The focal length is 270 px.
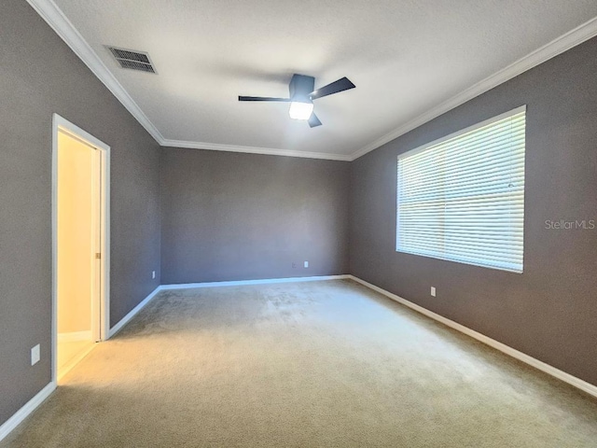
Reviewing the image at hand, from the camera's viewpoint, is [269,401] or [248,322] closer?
[269,401]

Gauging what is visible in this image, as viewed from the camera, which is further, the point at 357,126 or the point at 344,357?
the point at 357,126

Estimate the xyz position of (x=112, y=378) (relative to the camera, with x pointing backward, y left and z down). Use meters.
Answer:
(-2.17, 1.52, 1.26)

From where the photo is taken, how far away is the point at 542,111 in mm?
2369

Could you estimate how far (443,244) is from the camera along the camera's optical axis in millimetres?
3504

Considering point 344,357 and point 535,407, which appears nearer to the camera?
point 535,407

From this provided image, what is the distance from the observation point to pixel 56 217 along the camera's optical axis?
2.04 m

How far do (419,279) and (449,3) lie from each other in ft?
10.5

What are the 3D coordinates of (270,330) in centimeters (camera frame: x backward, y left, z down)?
(-316, 34, 127)

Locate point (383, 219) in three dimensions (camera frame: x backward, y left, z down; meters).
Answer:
(-4.80, -1.54, -0.08)

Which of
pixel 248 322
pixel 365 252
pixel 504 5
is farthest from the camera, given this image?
pixel 365 252

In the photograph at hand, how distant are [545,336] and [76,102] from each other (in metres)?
4.54

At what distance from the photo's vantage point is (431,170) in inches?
146

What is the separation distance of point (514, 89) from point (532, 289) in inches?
76.1

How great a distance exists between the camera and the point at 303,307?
4.04 meters

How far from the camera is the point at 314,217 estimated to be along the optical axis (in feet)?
19.4

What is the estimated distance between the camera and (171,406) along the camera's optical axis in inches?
71.8

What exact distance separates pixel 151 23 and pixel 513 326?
4121mm

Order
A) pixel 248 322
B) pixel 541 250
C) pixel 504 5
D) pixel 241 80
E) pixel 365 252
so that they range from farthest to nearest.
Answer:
pixel 365 252 → pixel 248 322 → pixel 241 80 → pixel 541 250 → pixel 504 5

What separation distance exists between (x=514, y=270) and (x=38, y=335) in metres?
4.02

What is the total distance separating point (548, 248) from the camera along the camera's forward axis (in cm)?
231

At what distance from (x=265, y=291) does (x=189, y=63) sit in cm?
368

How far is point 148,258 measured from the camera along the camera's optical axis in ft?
14.1
